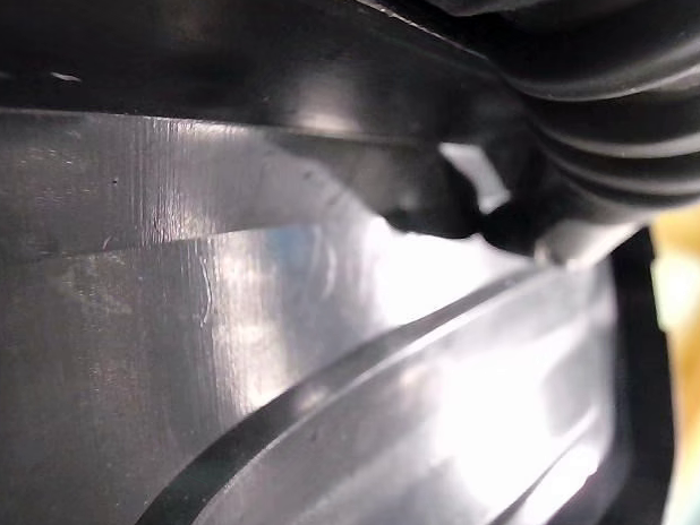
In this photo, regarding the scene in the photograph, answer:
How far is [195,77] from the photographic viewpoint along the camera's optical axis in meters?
0.082

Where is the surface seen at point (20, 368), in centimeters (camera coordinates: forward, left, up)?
(7.7, 7.2, -2.3)

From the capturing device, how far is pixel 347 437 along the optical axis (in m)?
0.118

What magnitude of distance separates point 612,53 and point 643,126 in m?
0.020

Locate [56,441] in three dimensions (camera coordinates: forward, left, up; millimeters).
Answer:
(79, 67, -41)

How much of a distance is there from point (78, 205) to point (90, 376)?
4.0 centimetres

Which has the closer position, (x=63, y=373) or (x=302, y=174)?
(x=63, y=373)

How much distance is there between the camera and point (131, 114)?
8.8 cm

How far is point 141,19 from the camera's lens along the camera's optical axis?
0.068m

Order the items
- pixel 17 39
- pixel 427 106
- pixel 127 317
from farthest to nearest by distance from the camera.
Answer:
pixel 427 106 > pixel 127 317 > pixel 17 39

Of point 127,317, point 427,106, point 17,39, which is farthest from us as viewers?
point 427,106

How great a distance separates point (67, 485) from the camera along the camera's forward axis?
0.080m

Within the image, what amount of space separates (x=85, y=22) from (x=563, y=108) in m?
0.103

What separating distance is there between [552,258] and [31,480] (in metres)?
0.160

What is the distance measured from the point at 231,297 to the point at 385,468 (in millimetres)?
87

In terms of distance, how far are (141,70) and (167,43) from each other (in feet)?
0.033

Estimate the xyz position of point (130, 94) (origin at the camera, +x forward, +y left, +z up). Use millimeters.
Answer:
(83, 51, 40)

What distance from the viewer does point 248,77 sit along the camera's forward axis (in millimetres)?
86

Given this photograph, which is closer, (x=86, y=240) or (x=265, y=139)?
(x=86, y=240)

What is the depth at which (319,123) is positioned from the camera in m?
0.108

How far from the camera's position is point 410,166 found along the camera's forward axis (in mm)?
130

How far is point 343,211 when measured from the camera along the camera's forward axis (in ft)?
0.386

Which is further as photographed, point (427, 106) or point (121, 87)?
point (427, 106)
